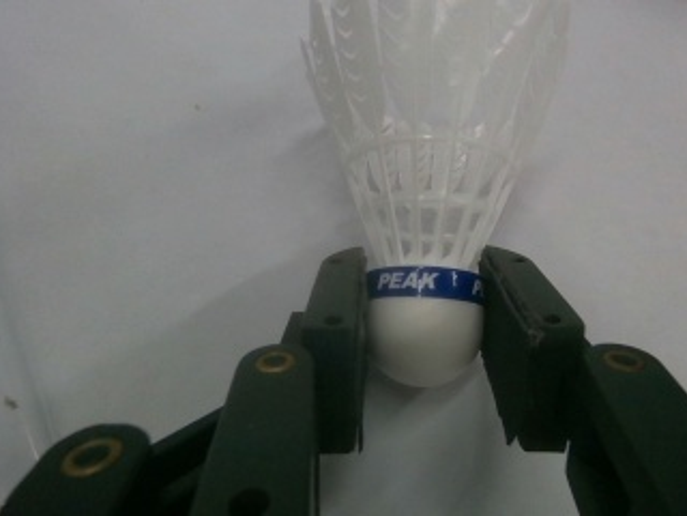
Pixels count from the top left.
Of the white shuttlecock located at (x=428, y=162) and point (x=256, y=231), the more distant from the viewpoint is point (x=256, y=231).
Point (x=376, y=74) lies at roughly 8.3 cm from the camera.
Taking depth into account, the white shuttlecock located at (x=428, y=162) and point (x=376, y=74) are 1.8 cm apart.
Measured from the camera, point (x=331, y=319) is 7.1 cm away.
The z-distance from the camera to point (x=108, y=383) is 10.1 cm.
As for point (x=497, y=91) and point (x=149, y=362), the farther away is point (x=149, y=362).
The photo places point (x=383, y=388) at a depth of 10.7 cm.
The distance separating point (x=149, y=362) and point (x=331, y=319) is roughly 5.4 cm.
